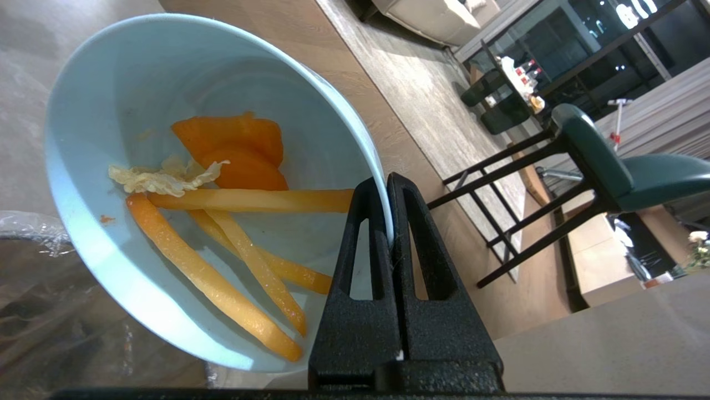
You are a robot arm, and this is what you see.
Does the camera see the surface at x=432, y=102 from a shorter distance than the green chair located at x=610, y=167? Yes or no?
no
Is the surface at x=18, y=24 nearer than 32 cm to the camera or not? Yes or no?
no
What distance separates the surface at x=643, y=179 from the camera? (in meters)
1.150 m
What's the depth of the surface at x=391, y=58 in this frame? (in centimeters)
202.8 cm
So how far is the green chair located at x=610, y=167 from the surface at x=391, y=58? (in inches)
52.4 in
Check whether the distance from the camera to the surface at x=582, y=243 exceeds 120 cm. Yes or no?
yes
